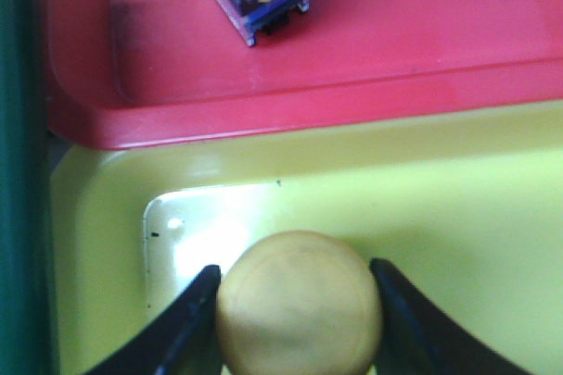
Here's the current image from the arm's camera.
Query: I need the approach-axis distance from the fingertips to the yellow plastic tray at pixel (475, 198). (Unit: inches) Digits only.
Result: 2.8
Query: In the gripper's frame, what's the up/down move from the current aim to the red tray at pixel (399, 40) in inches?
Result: 2.2 up
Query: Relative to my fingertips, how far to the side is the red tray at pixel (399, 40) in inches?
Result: 1.6 to the right
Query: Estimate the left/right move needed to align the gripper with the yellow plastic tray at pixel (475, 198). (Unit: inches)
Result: 2.7 to the right
